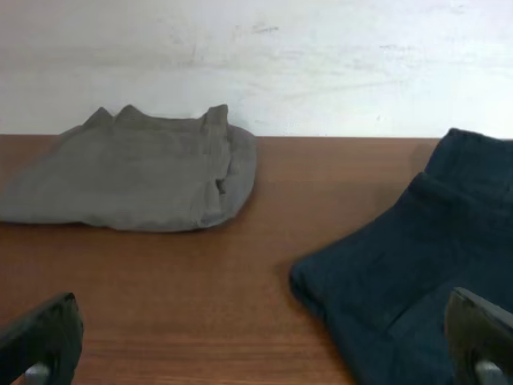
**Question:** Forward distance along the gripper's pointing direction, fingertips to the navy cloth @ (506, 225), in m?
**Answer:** That'd be 0.263 metres.

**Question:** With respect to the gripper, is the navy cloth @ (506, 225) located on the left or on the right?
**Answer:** Pretty sure it's right.

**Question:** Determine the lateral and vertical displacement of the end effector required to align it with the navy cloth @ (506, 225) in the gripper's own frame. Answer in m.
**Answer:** Go 0.257 metres to the right and 0.147 metres down.

